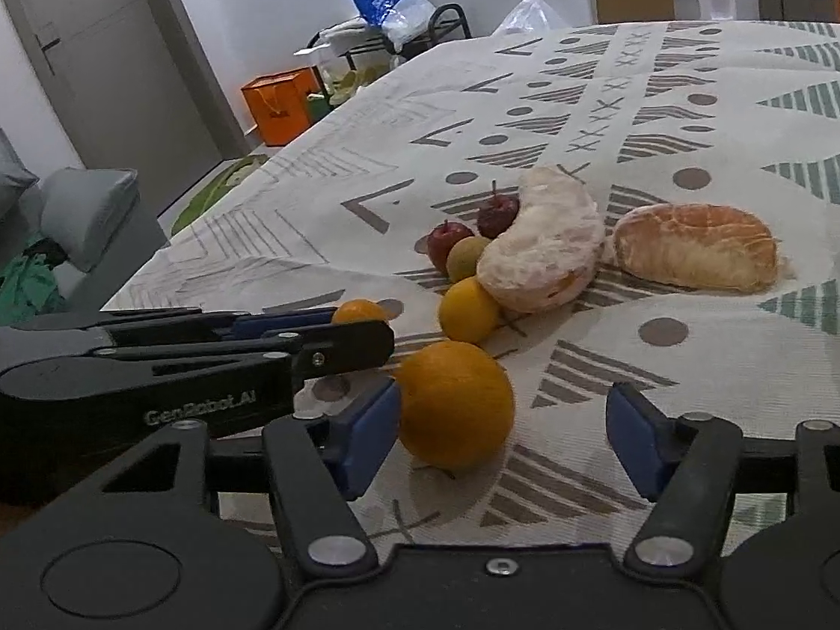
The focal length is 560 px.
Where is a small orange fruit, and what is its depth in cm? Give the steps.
Position in the image: (367, 307)
Edge pixels: (335, 311), (384, 309)
Size in pixels = √((384 - 335)² + (311 - 309)²) = 49 px
Physical size ≈ 2.0 cm
Depth = focal length × physical size / size in pixels = 560 × 2.0 / 49 = 22.9 cm
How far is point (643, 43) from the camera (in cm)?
43.0
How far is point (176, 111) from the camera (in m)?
2.37
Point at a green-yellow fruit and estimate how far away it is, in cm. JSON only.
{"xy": [463, 260], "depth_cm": 23.6}
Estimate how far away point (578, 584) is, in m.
0.05
